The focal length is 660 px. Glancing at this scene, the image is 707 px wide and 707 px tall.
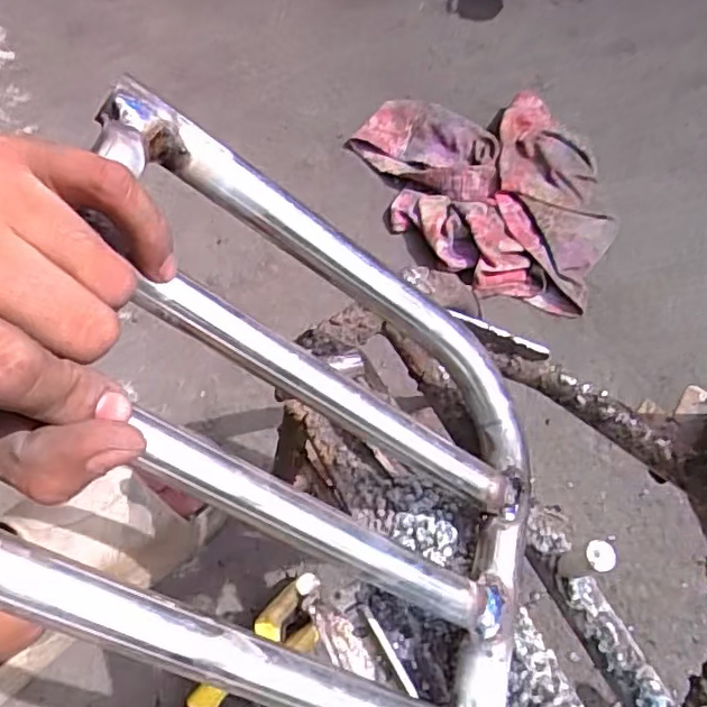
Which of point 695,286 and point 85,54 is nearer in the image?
point 695,286

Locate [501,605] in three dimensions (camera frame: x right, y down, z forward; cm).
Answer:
(6.2, 10.6, 27.9)

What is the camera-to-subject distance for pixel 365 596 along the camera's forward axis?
0.314 metres

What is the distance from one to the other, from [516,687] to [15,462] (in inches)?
8.81

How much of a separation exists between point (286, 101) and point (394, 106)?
0.134 meters

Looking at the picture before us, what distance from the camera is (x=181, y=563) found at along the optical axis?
553 millimetres

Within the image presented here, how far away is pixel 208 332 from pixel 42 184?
0.242 ft

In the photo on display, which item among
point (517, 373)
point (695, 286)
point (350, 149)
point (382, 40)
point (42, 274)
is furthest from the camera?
point (382, 40)

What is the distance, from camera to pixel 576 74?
82.8 centimetres

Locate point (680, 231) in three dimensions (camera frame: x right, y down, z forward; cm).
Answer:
(36.3, -13.5, 73.5)

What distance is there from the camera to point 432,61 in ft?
2.775

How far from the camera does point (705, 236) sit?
2.396 ft

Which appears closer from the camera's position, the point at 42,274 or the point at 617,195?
the point at 42,274

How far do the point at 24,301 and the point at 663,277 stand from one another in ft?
2.214

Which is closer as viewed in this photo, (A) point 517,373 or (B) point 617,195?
(A) point 517,373

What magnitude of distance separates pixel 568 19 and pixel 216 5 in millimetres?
467

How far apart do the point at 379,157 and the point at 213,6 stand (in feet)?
1.128

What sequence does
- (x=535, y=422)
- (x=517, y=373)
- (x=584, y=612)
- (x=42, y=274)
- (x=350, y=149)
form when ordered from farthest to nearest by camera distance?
(x=350, y=149) > (x=535, y=422) > (x=517, y=373) > (x=584, y=612) > (x=42, y=274)

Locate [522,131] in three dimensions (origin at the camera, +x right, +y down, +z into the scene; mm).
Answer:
(195, -256, 764)

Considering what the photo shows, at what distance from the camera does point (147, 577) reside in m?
0.527

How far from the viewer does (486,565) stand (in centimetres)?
29.4

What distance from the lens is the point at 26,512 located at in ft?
1.612

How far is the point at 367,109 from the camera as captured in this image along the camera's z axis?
2.647 ft
